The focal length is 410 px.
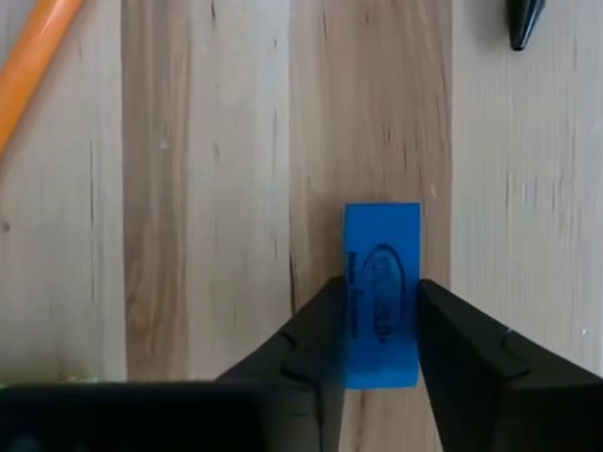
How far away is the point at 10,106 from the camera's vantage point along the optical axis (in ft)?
0.335

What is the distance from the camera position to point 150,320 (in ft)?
0.348

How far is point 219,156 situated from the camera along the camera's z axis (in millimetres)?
102

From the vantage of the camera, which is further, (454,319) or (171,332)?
(171,332)

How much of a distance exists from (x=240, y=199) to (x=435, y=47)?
6.1 centimetres

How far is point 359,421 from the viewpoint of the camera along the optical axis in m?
0.105

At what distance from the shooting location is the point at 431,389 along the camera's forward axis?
86mm

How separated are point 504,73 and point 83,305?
119 mm

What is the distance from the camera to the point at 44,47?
10.1 cm

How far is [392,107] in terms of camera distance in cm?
9.9

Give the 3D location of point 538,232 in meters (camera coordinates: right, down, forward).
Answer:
(0.061, 0.002, 0.099)

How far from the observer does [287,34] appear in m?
0.099

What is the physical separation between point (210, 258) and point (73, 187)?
0.121ft

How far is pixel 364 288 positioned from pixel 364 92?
48 millimetres

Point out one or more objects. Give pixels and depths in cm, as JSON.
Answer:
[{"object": "pencil", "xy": [0, 119], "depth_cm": 10.3}]

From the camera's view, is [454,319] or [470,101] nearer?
[454,319]

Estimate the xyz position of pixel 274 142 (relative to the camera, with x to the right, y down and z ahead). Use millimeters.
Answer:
(-6, -20, 101)
